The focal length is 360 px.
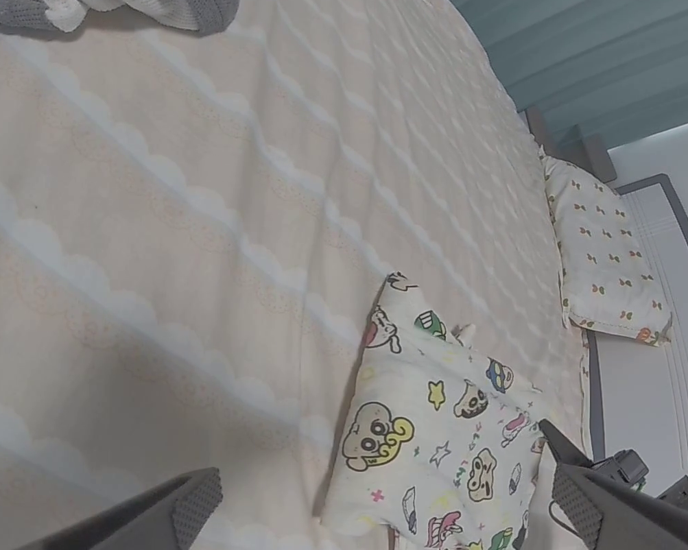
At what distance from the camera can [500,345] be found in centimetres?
45.0

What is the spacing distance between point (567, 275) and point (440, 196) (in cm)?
64.7

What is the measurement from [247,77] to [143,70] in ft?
0.26

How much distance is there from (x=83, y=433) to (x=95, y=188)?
0.12 m

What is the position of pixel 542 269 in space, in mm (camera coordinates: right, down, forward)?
(448, -16, 731)

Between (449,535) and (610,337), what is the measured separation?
41.07 inches

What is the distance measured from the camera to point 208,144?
0.722 ft

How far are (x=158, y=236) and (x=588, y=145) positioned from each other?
5.793 ft

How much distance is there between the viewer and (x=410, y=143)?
16.44 inches

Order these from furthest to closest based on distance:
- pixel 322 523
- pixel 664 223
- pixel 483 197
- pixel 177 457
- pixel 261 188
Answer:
pixel 664 223 > pixel 483 197 > pixel 261 188 > pixel 322 523 > pixel 177 457

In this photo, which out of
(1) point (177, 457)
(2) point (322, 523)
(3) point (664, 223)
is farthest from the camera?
(3) point (664, 223)

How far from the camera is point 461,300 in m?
0.40

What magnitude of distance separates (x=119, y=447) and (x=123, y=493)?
2.1 centimetres

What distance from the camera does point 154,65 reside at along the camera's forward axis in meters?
0.21

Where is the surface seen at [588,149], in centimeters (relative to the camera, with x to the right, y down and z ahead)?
(107.3, -57.9, 132.6)

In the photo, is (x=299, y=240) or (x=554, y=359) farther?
(x=554, y=359)

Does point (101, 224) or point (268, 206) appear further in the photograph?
point (268, 206)

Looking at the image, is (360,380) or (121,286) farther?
(360,380)

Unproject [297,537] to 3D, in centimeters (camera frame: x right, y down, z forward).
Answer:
(-3.2, 15.6, 18.2)

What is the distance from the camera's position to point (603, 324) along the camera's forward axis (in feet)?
2.68

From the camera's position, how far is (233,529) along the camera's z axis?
160mm

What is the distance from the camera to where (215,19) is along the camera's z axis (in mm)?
234

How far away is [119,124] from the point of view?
183 mm
